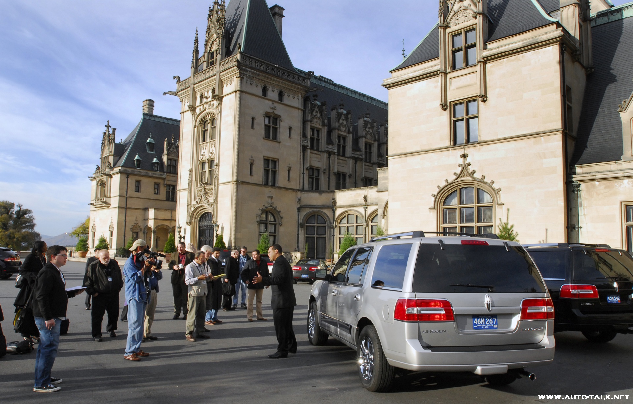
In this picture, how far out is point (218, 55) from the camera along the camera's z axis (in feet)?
121

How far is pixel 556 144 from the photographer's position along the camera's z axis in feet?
62.9

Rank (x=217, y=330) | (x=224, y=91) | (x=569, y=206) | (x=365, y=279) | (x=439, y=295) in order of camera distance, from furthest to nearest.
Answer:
(x=224, y=91), (x=569, y=206), (x=217, y=330), (x=365, y=279), (x=439, y=295)

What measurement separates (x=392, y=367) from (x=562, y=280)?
14.5ft

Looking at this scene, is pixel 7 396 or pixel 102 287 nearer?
pixel 7 396

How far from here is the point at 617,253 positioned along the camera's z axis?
8836mm

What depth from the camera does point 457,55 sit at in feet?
74.7

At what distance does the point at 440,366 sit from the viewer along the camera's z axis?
17.5ft

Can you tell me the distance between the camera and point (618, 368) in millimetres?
7445

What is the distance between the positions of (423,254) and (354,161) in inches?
1521

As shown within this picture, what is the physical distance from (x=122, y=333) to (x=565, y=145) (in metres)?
17.8

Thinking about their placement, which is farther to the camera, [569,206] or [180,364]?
[569,206]

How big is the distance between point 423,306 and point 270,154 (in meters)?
32.3

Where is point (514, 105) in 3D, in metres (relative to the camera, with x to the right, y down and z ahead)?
(8.57, -4.17, 20.47)

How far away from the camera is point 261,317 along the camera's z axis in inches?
488

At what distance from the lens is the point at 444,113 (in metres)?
22.5

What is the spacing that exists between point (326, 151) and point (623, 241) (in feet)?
87.7

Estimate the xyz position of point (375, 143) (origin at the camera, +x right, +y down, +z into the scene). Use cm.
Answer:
(567, -563, 4584)

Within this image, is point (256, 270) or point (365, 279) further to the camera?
point (256, 270)

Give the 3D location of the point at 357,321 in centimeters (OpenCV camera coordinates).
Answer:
(58, 166, 658)

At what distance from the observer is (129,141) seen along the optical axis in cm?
5722

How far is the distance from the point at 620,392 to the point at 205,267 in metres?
7.39

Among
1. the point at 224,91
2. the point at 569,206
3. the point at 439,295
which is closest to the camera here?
the point at 439,295
